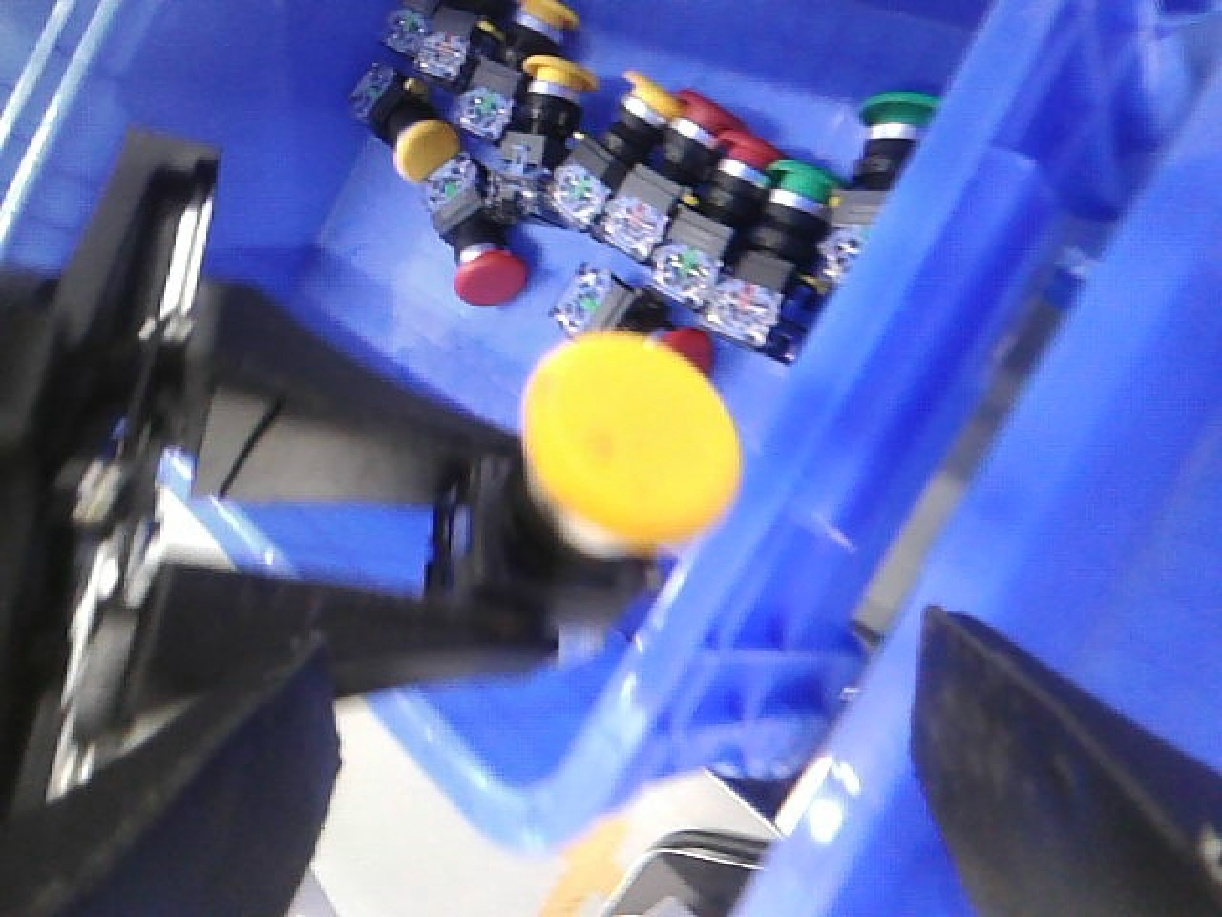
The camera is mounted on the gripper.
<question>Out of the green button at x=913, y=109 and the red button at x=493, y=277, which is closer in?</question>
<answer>It's the green button.</answer>
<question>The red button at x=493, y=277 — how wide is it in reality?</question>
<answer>It measures about 27 mm.</answer>
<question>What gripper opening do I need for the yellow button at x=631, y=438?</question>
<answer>Roughly 36 mm.</answer>
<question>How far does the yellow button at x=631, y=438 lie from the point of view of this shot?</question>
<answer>Somewhere near 142 mm.</answer>
